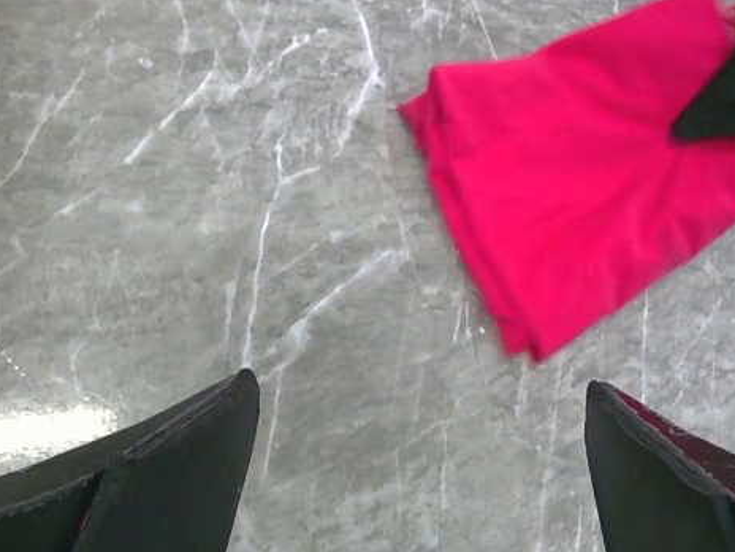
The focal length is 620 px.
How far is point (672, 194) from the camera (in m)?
0.45
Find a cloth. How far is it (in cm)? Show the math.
Location: (571, 195)
Endpoints: (556, 43), (655, 281)
Size in pixels = sqrt((655 - 556)^2 + (281 - 43)^2) = 258 px
Physical size: about 18.3 cm
Depth = focal length * physical size / size in pixels = 620 * 18.3 / 258 = 44.0 cm
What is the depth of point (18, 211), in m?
0.30
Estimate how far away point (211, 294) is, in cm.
33.5
